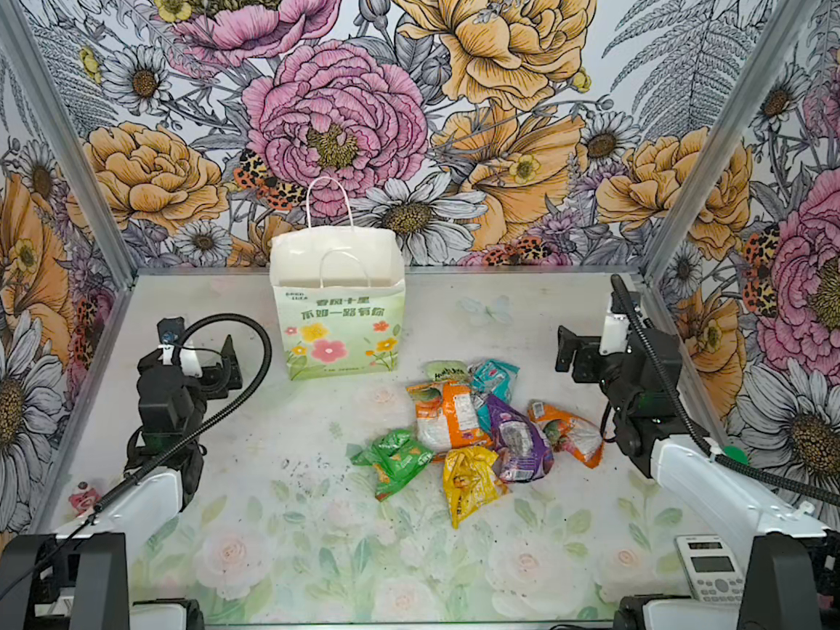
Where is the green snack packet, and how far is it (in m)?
(397, 459), 0.868 m
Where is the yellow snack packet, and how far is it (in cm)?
(472, 483), 85.3 cm
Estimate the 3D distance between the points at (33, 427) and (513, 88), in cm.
100.7
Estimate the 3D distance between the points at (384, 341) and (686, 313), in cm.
66.9
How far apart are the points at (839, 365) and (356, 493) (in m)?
0.739
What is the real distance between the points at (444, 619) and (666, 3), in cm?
99.2
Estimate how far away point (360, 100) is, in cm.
97.7
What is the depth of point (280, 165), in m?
1.073
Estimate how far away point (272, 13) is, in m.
0.867
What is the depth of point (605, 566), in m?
0.838
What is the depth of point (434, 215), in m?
1.166
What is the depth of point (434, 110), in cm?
99.4
